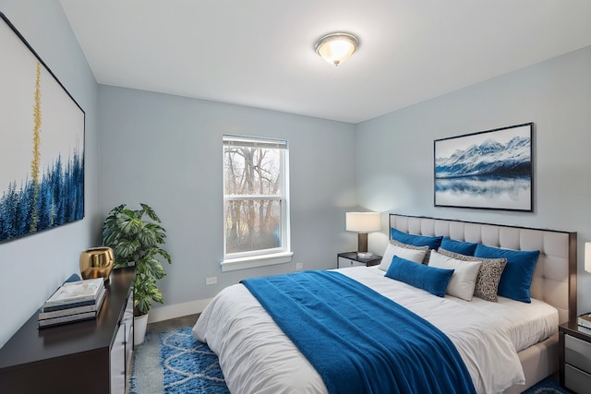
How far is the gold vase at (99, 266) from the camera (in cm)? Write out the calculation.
Edge pixels: (104, 246), (104, 281)
Actual size ≈ 23.4 cm
Size in the image = 281 - 246 = 35 px
Focal length ≈ 290 px
Distance = focal length * actual size / size in the image = 290 * 23.4 / 35 = 193.9 cm
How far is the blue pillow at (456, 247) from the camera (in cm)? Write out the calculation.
Edge pixels: (440, 243), (475, 250)
Actual size ≈ 34.9 cm
Size in the image = sqrt((475 - 440)^2 + (250 - 243)^2) = 36 px
Distance = focal length * actual size / size in the image = 290 * 34.9 / 36 = 281.1 cm
